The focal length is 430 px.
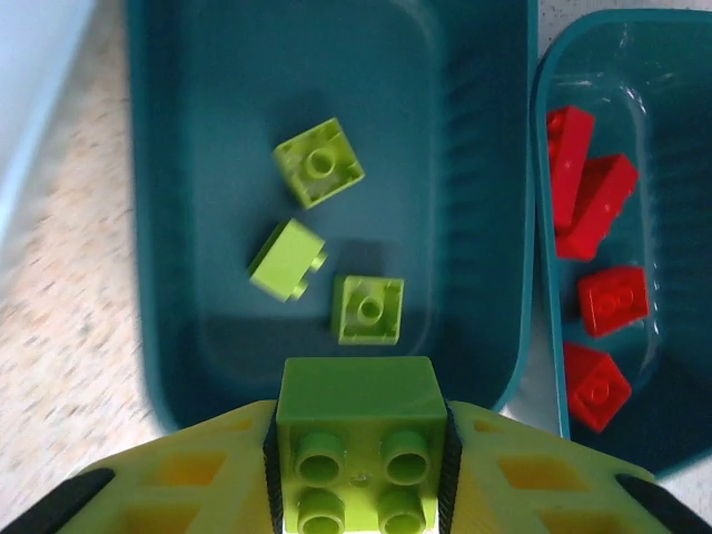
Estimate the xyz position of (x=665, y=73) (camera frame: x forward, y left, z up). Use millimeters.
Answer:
(263, -190, 118)

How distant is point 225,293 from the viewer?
21.7cm

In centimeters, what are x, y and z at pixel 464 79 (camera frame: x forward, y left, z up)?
(23.3, -5.9, 10.1)

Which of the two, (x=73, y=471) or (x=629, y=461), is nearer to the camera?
(x=73, y=471)

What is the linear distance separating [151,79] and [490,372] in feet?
0.629

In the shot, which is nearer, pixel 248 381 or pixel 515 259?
pixel 515 259

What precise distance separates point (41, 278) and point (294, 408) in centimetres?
17.7

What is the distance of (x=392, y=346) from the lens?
247mm

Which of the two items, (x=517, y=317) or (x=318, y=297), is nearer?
(x=517, y=317)

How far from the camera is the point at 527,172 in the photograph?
19.5 centimetres

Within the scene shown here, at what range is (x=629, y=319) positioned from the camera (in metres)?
0.273

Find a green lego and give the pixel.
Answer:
(358, 429)

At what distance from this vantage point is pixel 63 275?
19.8cm

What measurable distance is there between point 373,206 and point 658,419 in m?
0.228

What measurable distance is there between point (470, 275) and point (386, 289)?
4.8cm

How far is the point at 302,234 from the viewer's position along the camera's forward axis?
0.644 ft

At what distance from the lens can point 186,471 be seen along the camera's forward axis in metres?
0.069

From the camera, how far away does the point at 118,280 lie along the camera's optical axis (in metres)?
0.205
